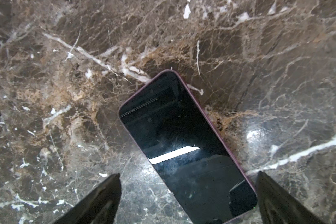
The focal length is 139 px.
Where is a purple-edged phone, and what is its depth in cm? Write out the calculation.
Pixel: (183, 146)
Edges: (158, 173), (217, 132)
Span in pixels = sqrt((217 - 158)^2 + (173 - 132)^2) = 72 px
Real span ≈ 7.0 cm
Depth = focal length * real span / span in pixels = 139 * 7.0 / 72 = 13.5 cm
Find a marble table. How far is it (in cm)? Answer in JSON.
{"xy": [291, 53], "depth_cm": 11.5}
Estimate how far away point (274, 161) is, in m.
0.129
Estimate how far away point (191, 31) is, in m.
0.123
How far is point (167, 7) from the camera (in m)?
0.123
